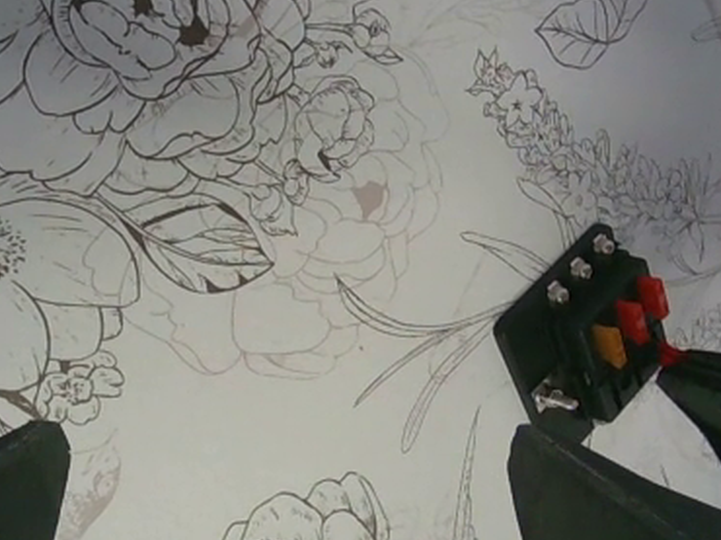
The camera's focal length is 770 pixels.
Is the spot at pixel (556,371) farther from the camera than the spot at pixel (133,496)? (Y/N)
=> Y
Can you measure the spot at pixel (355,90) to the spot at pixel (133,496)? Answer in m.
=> 0.141 metres
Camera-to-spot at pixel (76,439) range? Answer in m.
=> 0.205 metres
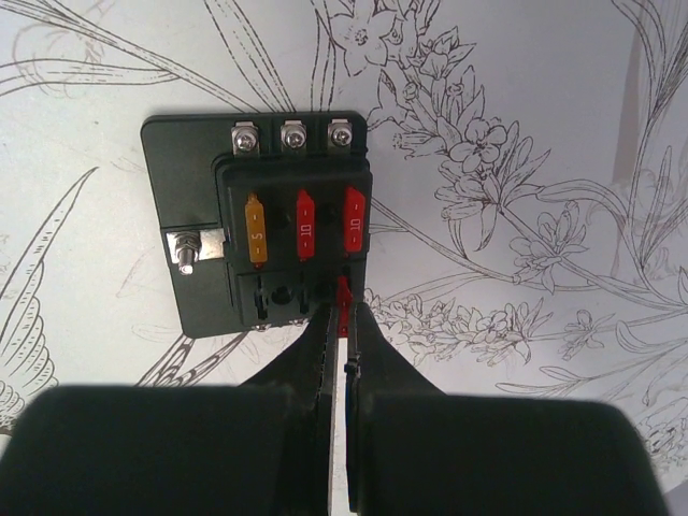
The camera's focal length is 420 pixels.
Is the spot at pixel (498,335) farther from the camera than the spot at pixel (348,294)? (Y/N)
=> Y
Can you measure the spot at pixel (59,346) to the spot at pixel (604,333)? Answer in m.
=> 0.282 metres
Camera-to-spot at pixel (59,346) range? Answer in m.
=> 0.159 metres
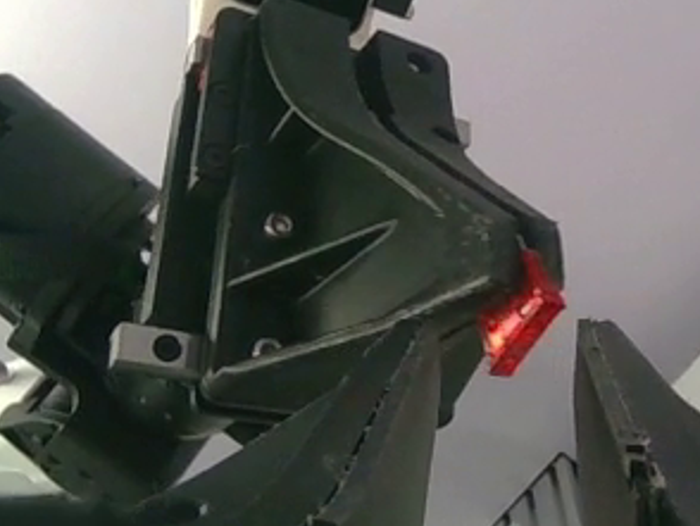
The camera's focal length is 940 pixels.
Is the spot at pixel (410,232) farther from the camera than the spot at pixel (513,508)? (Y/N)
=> N
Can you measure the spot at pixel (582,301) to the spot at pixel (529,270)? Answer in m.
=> 0.621 metres
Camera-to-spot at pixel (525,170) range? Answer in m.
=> 0.720 metres
